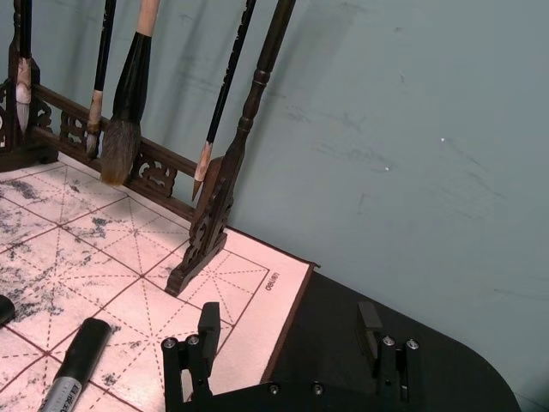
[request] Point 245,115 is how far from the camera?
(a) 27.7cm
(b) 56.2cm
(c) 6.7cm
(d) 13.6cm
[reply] a
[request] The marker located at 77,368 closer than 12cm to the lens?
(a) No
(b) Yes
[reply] a
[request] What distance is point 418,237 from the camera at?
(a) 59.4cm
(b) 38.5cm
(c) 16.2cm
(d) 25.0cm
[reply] b
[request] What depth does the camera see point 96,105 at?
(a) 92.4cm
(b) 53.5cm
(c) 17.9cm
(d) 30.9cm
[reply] d
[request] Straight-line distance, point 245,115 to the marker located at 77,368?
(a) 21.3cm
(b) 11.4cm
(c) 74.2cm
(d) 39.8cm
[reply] a
